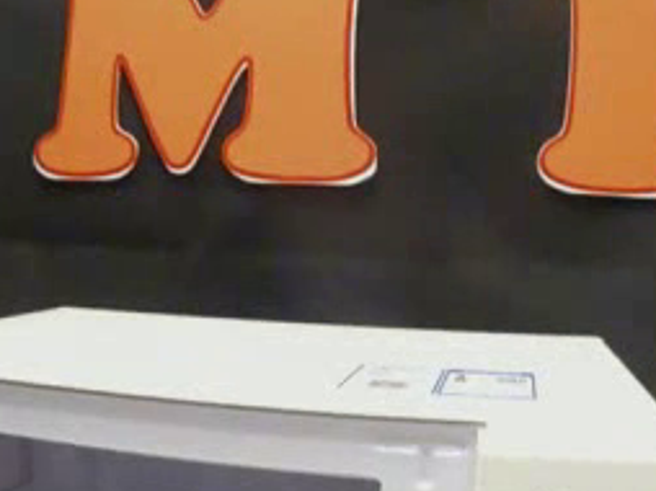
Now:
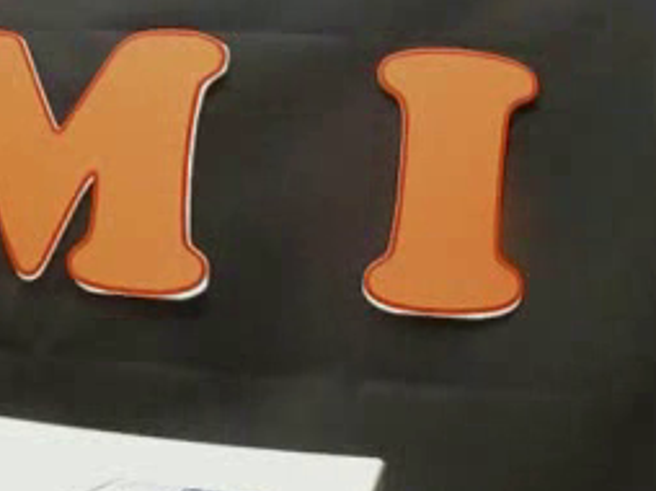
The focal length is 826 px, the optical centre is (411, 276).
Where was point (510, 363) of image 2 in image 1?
out of view
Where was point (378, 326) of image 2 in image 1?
[554, 208]
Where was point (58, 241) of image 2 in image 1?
[210, 131]
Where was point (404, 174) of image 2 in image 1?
[575, 51]
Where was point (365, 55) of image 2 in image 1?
out of view
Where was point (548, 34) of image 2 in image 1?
out of view
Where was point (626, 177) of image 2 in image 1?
out of view
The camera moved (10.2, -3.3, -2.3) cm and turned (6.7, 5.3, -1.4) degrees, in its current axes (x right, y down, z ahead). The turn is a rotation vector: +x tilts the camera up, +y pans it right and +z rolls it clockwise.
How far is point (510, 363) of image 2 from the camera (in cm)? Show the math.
In image 1: out of view, so can't triangulate
Depth by eye ≈ 81.9 cm
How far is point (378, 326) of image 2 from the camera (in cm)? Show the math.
In image 1: (554, 208)
Lens distortion: too large to triangulate
Depth by eye ≈ 81.8 cm
